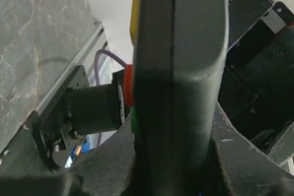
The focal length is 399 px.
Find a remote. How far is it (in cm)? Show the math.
Location: (180, 10)
Endpoints: (134, 66), (221, 73)
Size in the image = sqrt((221 - 134)^2 + (73 - 66)^2) = 87 px
Real size: about 1.2 cm
Depth = focal length * real size / size in the image = 399 * 1.2 / 87 = 5.5 cm
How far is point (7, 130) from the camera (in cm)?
38.1
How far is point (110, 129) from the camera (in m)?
0.514
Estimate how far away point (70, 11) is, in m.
0.632
